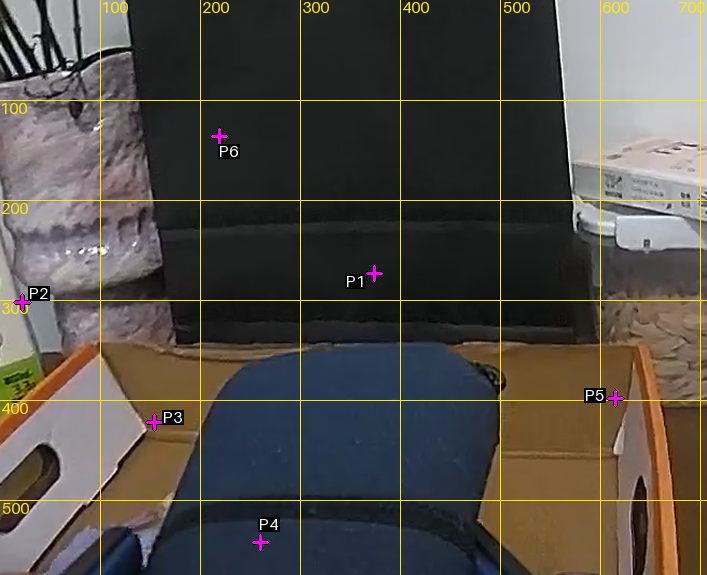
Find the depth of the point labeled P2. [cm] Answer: 52.4cm
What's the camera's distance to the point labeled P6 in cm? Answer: 46.6cm
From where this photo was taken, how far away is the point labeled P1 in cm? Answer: 46.9cm
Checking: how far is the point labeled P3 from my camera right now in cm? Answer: 49.9cm
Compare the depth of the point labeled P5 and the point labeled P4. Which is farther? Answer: The point labeled P5
